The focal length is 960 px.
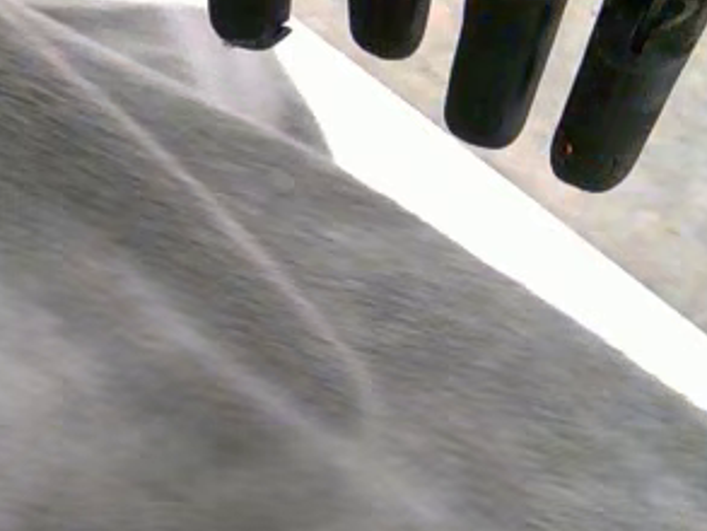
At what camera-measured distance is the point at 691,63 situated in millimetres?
650

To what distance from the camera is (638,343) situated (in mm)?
553

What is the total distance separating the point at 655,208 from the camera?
2.174 ft

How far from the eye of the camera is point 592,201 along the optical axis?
0.686 metres

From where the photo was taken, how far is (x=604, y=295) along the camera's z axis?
1.967ft

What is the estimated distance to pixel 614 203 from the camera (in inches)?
26.68
